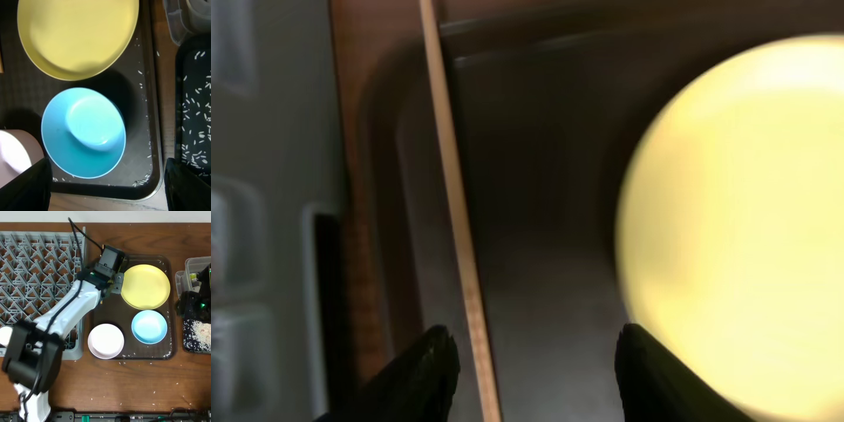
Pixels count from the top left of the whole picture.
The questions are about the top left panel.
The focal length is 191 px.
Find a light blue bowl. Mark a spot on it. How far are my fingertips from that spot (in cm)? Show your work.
Where the fingertips would meet: at (105, 174), depth ≈ 9.5 cm
Light blue bowl: at (84, 132), depth ≈ 29.2 cm
Ahead = object depth - fingertip depth = 29.2 - 9.5 = 19.7 cm
Right of the fingertips ≈ -3.2 cm
Down from the fingertips ≈ 0.7 cm
Straight-line distance = √(ahead² + right² + down²) = √(19.7² + (-3.2)² + 0.7²) = 20.0 cm
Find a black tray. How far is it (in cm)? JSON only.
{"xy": [196, 82], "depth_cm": 23.7}
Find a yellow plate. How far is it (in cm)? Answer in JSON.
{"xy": [76, 32], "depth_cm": 27.6}
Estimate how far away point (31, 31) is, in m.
0.29
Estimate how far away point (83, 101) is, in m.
0.28
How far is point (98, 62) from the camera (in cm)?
26.9
